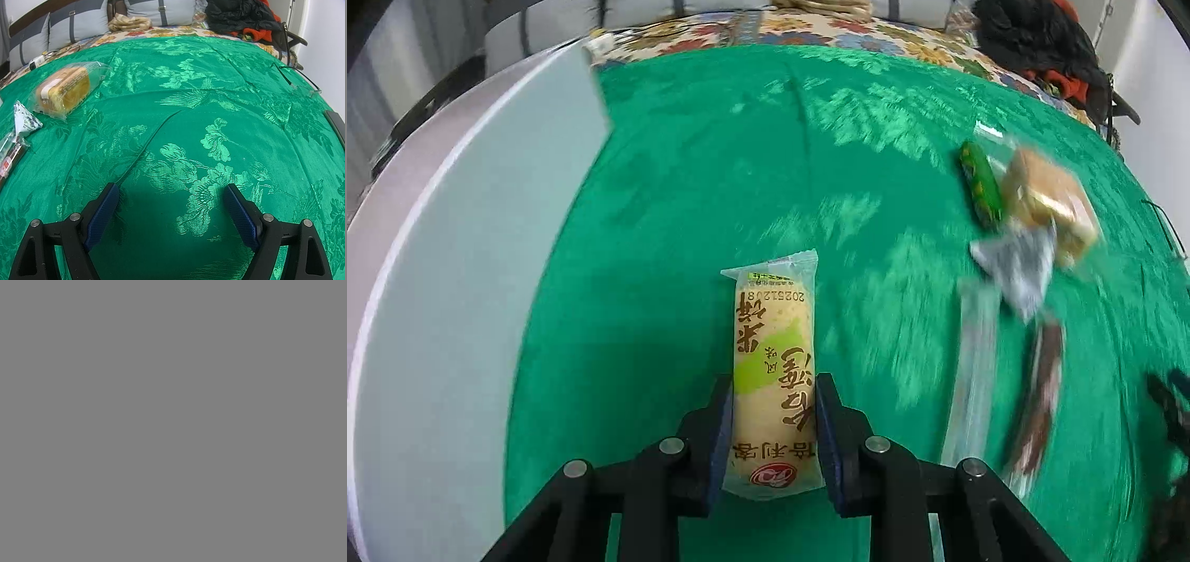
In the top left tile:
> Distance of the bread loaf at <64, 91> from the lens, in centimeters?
It's about 15.6 centimeters away.
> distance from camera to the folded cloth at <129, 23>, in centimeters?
Close to 81.9 centimeters.
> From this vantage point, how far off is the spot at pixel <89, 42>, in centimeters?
74.7 centimeters from the camera.
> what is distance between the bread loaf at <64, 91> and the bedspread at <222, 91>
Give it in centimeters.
Straight line: 21.7 centimeters.
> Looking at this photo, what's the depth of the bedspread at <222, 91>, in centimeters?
It's about 20.9 centimeters away.
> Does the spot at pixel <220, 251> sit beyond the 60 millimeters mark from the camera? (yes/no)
yes
